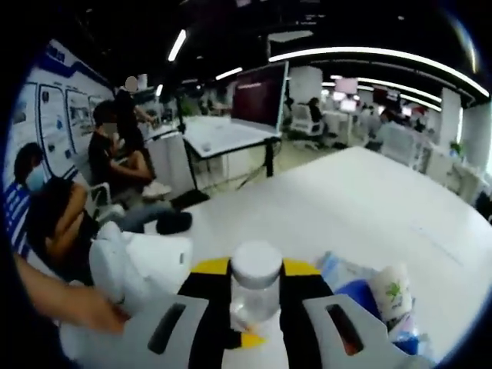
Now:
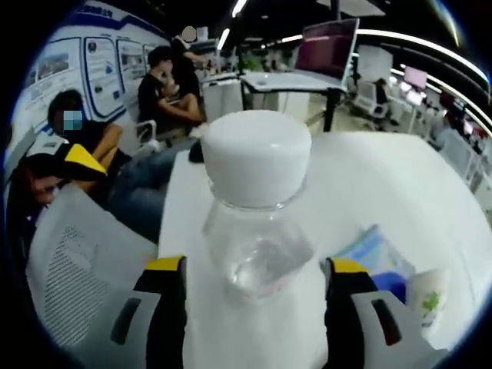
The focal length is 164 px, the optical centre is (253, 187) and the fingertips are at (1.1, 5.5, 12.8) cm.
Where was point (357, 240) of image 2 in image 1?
[316, 265]
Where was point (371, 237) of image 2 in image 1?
[327, 262]
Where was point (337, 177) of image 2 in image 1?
[288, 220]
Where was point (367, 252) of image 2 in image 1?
[327, 274]
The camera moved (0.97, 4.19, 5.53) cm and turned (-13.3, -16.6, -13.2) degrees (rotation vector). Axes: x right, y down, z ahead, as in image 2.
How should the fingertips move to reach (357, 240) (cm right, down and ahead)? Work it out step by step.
In image 1: (316, 265)
Lens distortion: too large to triangulate
Depth by eye ≈ 19.1 cm
Right of the camera ≈ 14.7 cm
Down from the camera ≈ 7.6 cm
From the fingertips = (right, down, depth) - fingertips = (14.7, 7.6, 19.1) - (1.1, 5.5, 12.8) = (13.6, 2.1, 6.3) cm
Would the fingertips close on that exact spot? no
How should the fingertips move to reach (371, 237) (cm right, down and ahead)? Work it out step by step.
In image 1: (327, 262)
Lens distortion: too large to triangulate
Depth by eye ≈ 17.1 cm
Right of the camera ≈ 15.9 cm
Down from the camera ≈ 6.9 cm
From the fingertips = (right, down, depth) - fingertips = (15.9, 6.9, 17.1) - (1.1, 5.5, 12.8) = (14.8, 1.4, 4.3) cm
Would the fingertips close on that exact spot? no
